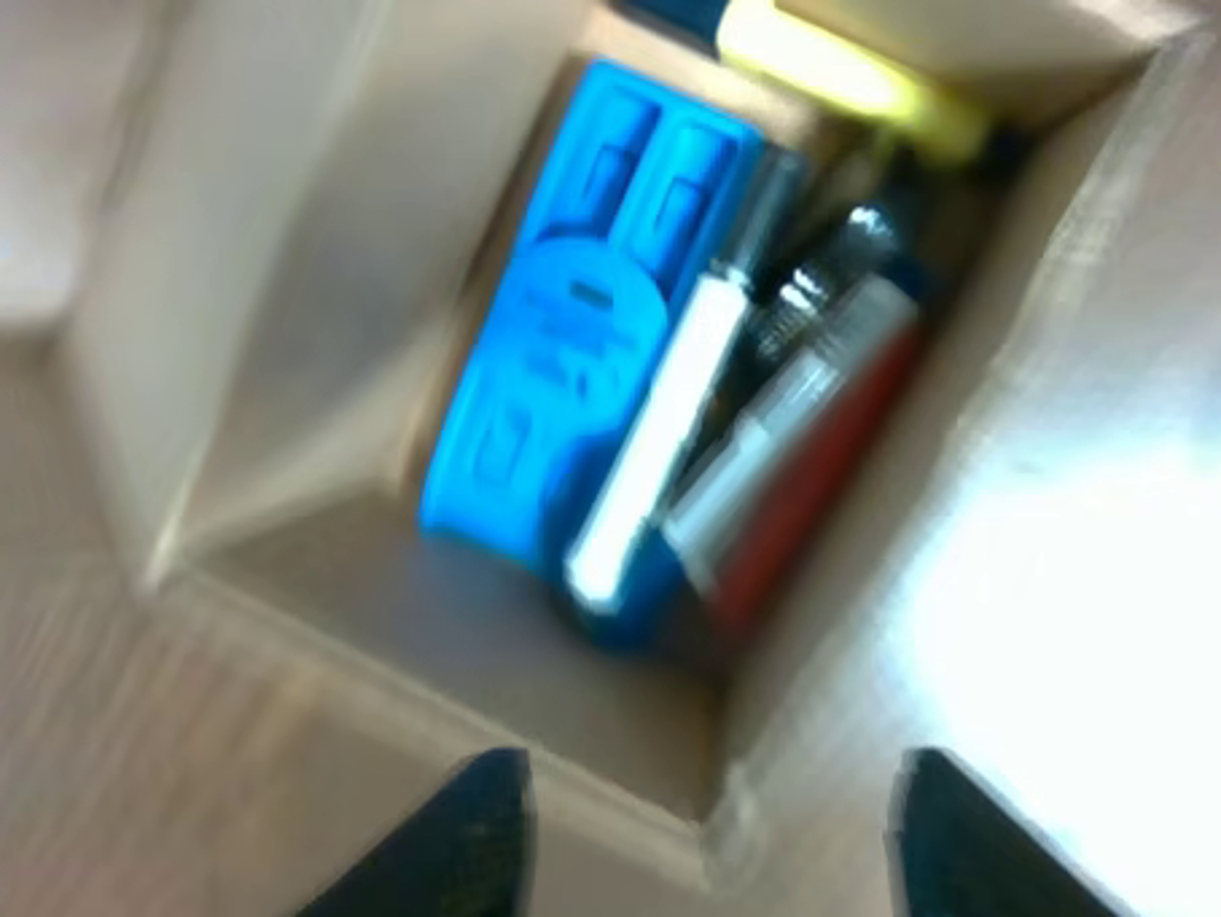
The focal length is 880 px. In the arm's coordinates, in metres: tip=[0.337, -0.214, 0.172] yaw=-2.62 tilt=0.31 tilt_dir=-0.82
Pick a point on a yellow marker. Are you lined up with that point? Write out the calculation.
Yellow marker: at (848, 79)
Where the gripper would land: (742, 521)
Gap right in the picture ≈ 0.027 m
Gap up in the picture ≈ 0.121 m
Picture right, in the arm's axes = (cos(yaw), sin(yaw)) = (cos(-2.62), sin(-2.62)) = (-0.867, -0.498)
Picture up, in the arm's axes = (-sin(yaw), cos(yaw)) = (0.498, -0.867)
Move = gap right × picture right + gap up × picture up = 0.027 × (-0.867, -0.498) + 0.121 × (0.498, -0.867) = (0.037, -0.118) m
Goal = tip + move = (0.337, -0.214) + (0.037, -0.118) = (0.374, -0.332) m
Length of the move = √(0.037² + (-0.118)²) = 0.124 m
Lined up (within 0.02 m)? 0.124 ≥ 0.02, so no
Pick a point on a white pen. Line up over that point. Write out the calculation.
White pen: at (660, 434)
Where the gripper would land: (742, 521)
Gap right in the picture ≈ -0.023 m
Gap up in the picture ≈ 0.026 m
Picture right, in the arm's axes = (cos(yaw), sin(yaw)) = (cos(-2.62), sin(-2.62)) = (-0.867, -0.498)
Picture up, in the arm's axes = (-sin(yaw), cos(yaw)) = (0.498, -0.867)
Move = gap right × picture right + gap up × picture up = -0.023 × (-0.867, -0.498) + 0.026 × (0.498, -0.867) = (0.033, -0.011) m
Goal = tip + move = (0.337, -0.214) + (0.033, -0.011) = (0.370, -0.225) m
Length of the move = √(0.033² + (-0.011)²) = 0.035 m
Lined up to begin with (within 0.02 m)? 0.035 ≥ 0.02, so no
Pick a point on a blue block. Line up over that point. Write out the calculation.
Blue block: at (544, 353)
Where the gripper would land: (742, 521)
Gap right in the picture ≈ -0.057 m
Gap up in the picture ≈ 0.048 m
Picture right, in the arm's axes = (cos(yaw), sin(yaw)) = (cos(-2.62), sin(-2.62)) = (-0.867, -0.498)
Picture up, in the arm's axes = (-sin(yaw), cos(yaw)) = (0.498, -0.867)
Move = gap right × picture right + gap up × picture up = -0.057 × (-0.867, -0.498) + 0.048 × (0.498, -0.867) = (0.073, -0.013) m
Goal = tip + move = (0.337, -0.214) + (0.073, -0.013) = (0.410, -0.227) m
Length of the move = √(0.073² + (-0.013)²) = 0.074 m
Lined up to begin with (within 0.02 m)? 0.074 ≥ 0.02, so no
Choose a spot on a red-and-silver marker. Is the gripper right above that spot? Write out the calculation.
Red-and-silver marker: at (794, 469)
Where the gripper would land: (742, 521)
Gap right in the picture ≈ 0.015 m
Gap up in the picture ≈ 0.016 m
Picture right, in the arm's axes = (cos(yaw), sin(yaw)) = (cos(-2.62), sin(-2.62)) = (-0.867, -0.498)
Picture up, in the arm's axes = (-sin(yaw), cos(yaw)) = (0.498, -0.867)
Move = gap right × picture right + gap up × picture up = 0.015 × (-0.867, -0.498) + 0.016 × (0.498, -0.867) = (-0.005, -0.021) m
Goal = tip + move = (0.337, -0.214) + (-0.005, -0.021) = (0.332, -0.235) m
Length of the move = √((-0.005)² + (-0.021)²) = 0.022 m
Lined up (within 0.02 m)? 0.022 ≥ 0.02, so no
